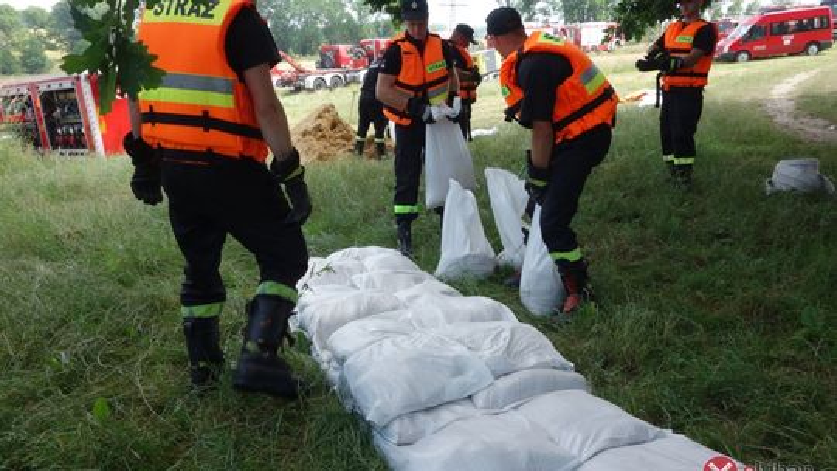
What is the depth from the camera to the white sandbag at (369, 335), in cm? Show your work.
Opposite edges: (328, 349), (407, 315)
Physical size across the line of sight ≈ 33.3 cm
Size in the image = √((407 - 328)² + (349 - 315)²) = 86 px
Focal length ≈ 620 px
Depth = focal length × physical size / size in the image = 620 × 33.3 / 86 = 240.1 cm
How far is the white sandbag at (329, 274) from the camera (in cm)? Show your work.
Opposite edges: (304, 276), (362, 270)
Physical size across the line of sight ≈ 30.6 cm
Size in the image = √((362 - 304)² + (276 - 270)²) = 58 px
Depth = focal length × physical size / size in the image = 620 × 30.6 / 58 = 327.1 cm
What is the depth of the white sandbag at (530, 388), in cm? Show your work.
Opposite edges: (471, 401), (582, 376)
Physical size across the line of sight ≈ 37.6 cm
Size in the image = √((582 - 471)² + (401 - 376)²) = 114 px
Depth = focal length × physical size / size in the image = 620 × 37.6 / 114 = 204.5 cm
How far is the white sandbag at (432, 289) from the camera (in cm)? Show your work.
Opposite edges: (393, 295), (451, 285)
Physical size across the line of sight ≈ 27.7 cm
Size in the image = √((451 - 393)² + (295 - 285)²) = 59 px
Depth = focal length × physical size / size in the image = 620 × 27.7 / 59 = 291.1 cm
